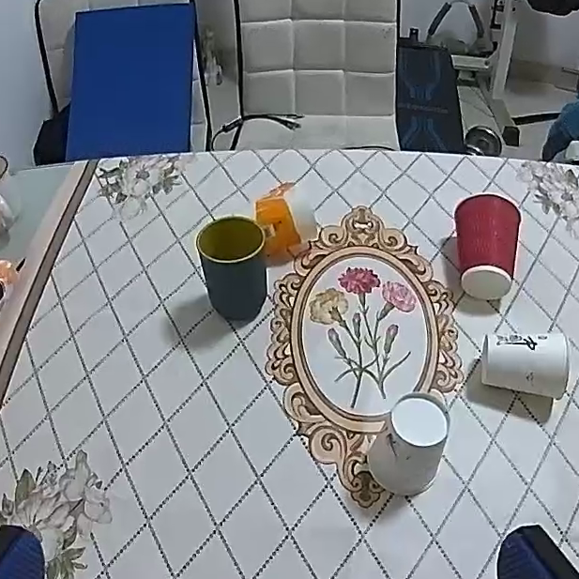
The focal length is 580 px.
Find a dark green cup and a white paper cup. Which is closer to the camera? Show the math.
Dark green cup: pixel (232, 268), depth ≈ 58.4 cm
White paper cup: pixel (410, 445), depth ≈ 47.5 cm
Compare the depths: 47.5 < 58.4
Answer: white paper cup
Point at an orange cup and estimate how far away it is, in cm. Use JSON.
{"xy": [281, 220], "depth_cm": 66.8}
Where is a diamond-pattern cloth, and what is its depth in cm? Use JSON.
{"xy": [171, 478], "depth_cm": 56.0}
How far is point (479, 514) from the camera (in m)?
0.521
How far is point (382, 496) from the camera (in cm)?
53.9
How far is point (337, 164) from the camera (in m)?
0.819
